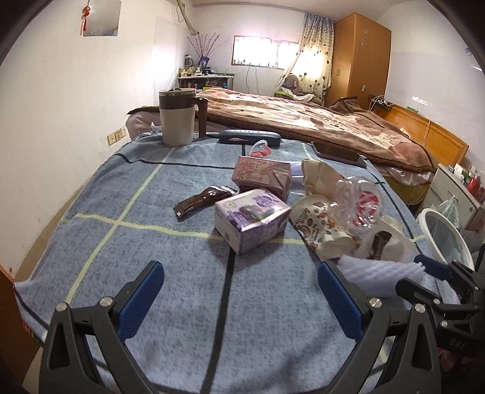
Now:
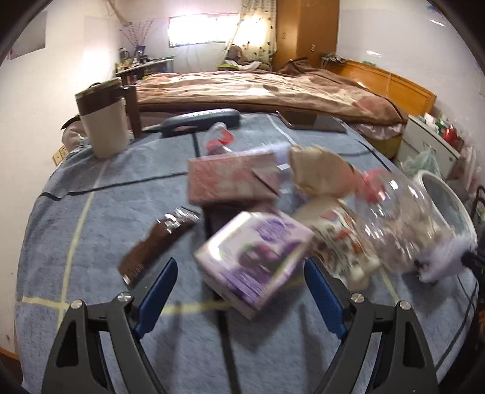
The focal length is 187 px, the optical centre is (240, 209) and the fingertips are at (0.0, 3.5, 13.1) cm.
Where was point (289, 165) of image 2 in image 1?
[302, 174]
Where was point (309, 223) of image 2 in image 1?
[304, 207]
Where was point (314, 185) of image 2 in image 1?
[314, 183]
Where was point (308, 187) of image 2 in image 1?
[310, 185]
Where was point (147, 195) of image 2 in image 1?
[203, 175]
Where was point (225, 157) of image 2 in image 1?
[260, 158]
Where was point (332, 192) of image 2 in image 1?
[326, 192]
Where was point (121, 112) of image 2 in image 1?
[192, 116]
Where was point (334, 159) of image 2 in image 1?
[329, 168]
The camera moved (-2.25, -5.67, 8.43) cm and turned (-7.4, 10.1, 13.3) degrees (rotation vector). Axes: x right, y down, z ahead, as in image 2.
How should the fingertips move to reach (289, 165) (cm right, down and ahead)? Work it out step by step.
Match in image 1: (302, 174)
Lens distortion: too large to triangulate
Depth by eye ≈ 21.4 cm
Right of the camera ≈ 5.8 cm
Down from the camera ≈ -5.2 cm
Offset = (right, down, depth) − fingertips = (5.8, -5.2, 21.4) − (0.0, 3.5, 13.1) = (5.8, -8.7, 8.3) cm
If I closed now, would that point be between the fingertips? no
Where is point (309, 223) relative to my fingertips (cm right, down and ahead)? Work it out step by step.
Match in image 1: (304, 207)
Lens distortion: small
Without the rotation = (304, 207) rotated by (7.4, -10.1, -13.3) degrees = (265, 173)
Parallax in y = 173 − 223 = -50 px
Pixels from centre = 173 − 209 = -36 px
Depth = (focal length × move down − pixels from centre × move ahead) ÷ parallax = (187 × (-5.67) − (-36) × 8.43) ÷ (-50) = (-1060.29 − (-303.48)) ÷ (-50) = -756.81 ÷ (-50) = 15.1 cm
Right of the camera ≈ 5.9 cm
Down from the camera ≈ 1.3 cm
Offset = (right, down, depth) − fingertips = (5.9, 1.3, 15.1) − (0.0, 3.5, 13.1) = (5.9, -2.2, 2.0) cm
If I closed now, would that point be between the fingertips? no
